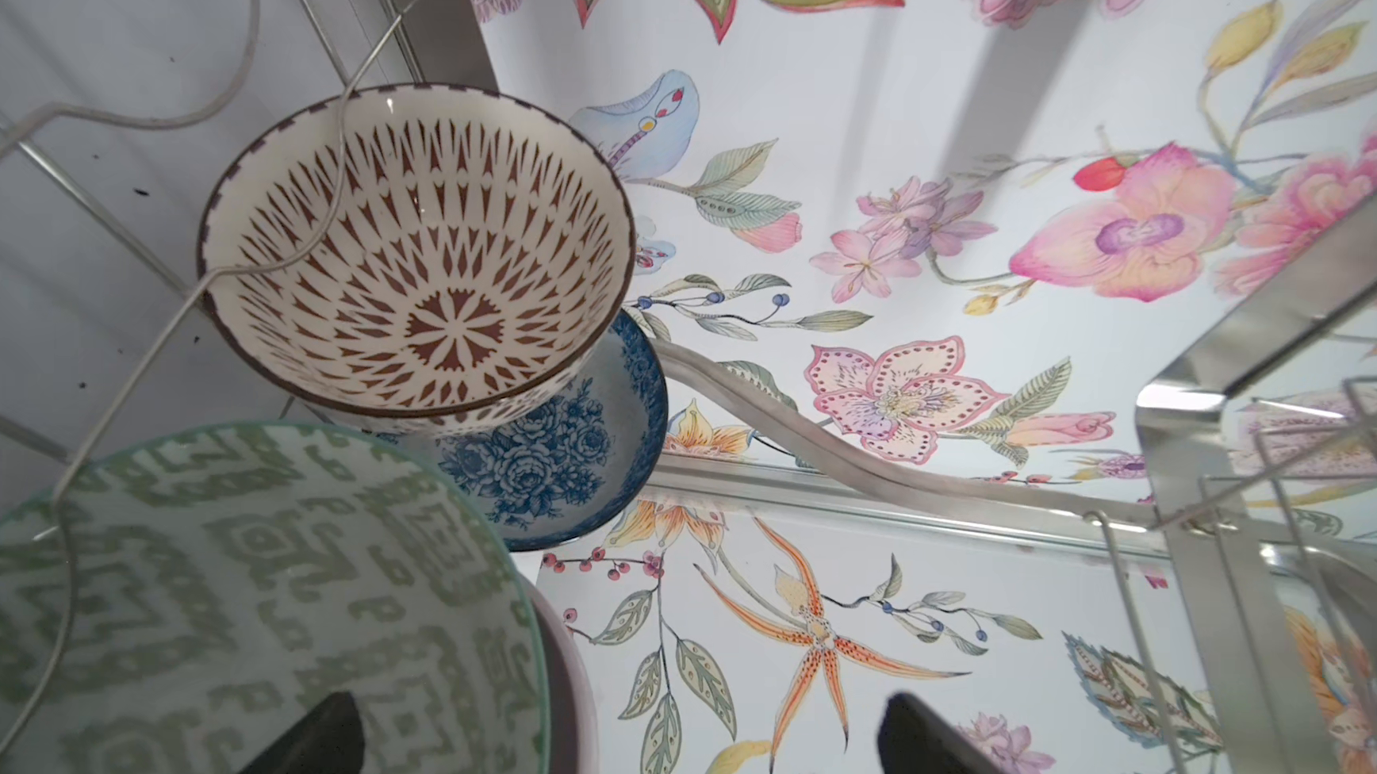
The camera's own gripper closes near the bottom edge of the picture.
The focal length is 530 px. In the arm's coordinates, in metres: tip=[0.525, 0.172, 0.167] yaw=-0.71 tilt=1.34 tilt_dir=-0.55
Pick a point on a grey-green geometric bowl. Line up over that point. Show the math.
Grey-green geometric bowl: at (290, 567)
Where the gripper would land: (112, 622)
Offset right in the image ≈ 0.026 m
Offset up in the image ≈ 0.000 m
Image right, in the arm's axes = (cos(yaw), sin(yaw)) = (cos(-0.71), sin(-0.71)) = (0.758, -0.652)
Image up, in the arm's axes = (-sin(yaw), cos(yaw)) = (0.652, 0.758)
Move = offset right × image right + offset up × image up = 0.026 × (0.758, -0.652) + 0.000 × (0.652, 0.758) = (0.020, -0.017) m
Target = tip + move = (0.525, 0.172) + (0.020, -0.017) = (0.545, 0.155) m
Length of the move = √(0.020² + (-0.017)²) = 0.026 m
Lined up already (within 0.02 m)? 0.026 ≥ 0.02, so no
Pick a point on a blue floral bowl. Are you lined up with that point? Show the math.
Blue floral bowl: at (554, 471)
Where the gripper would land: (112, 622)
Offset right in the image ≈ 0.142 m
Offset up in the image ≈ -0.019 m (as if seen from straight overhead; perspective puts the point's pixel above the landing spot)
Image right, in the arm's axes = (cos(yaw), sin(yaw)) = (cos(-0.71), sin(-0.71)) = (0.758, -0.652)
Image up, in the arm's axes = (-sin(yaw), cos(yaw)) = (0.652, 0.758)
Move = offset right × image right + offset up × image up = 0.142 × (0.758, -0.652) + (-0.019) × (0.652, 0.758) = (0.095, -0.107) m
Target = tip + move = (0.525, 0.172) + (0.095, -0.107) = (0.620, 0.065) m
Length of the move = √(0.095² + (-0.107)²) = 0.143 m
Lined up (within 0.02 m)? 0.143 ≥ 0.02, so no
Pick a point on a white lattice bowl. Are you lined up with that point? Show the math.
White lattice bowl: at (449, 306)
Where the gripper would land: (112, 622)
Offset right in the image ≈ 0.102 m
Offset up in the image ≈ 0.055 m
Image right, in the arm's axes = (cos(yaw), sin(yaw)) = (cos(-0.71), sin(-0.71)) = (0.758, -0.652)
Image up, in the arm's axes = (-sin(yaw), cos(yaw)) = (0.652, 0.758)
Move = offset right × image right + offset up × image up = 0.102 × (0.758, -0.652) + 0.055 × (0.652, 0.758) = (0.113, -0.025) m
Target = tip + move = (0.525, 0.172) + (0.113, -0.025) = (0.638, 0.147) m
Length of the move = √(0.113² + (-0.025)²) = 0.116 m
Lined up (within 0.02 m)? 0.116 ≥ 0.02, so no
